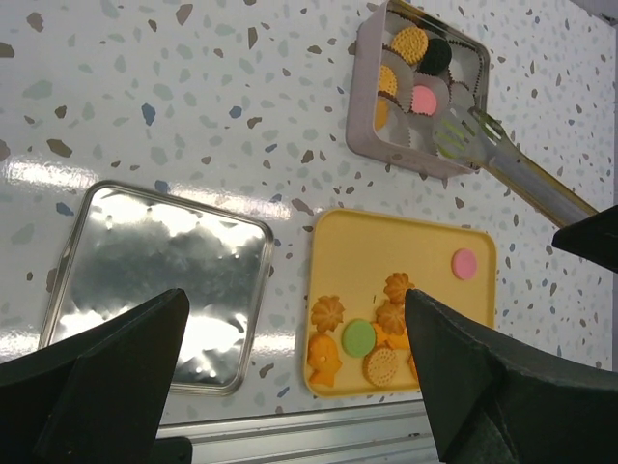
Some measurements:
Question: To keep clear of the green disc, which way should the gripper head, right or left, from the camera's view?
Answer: left

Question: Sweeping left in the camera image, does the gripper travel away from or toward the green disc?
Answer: away from

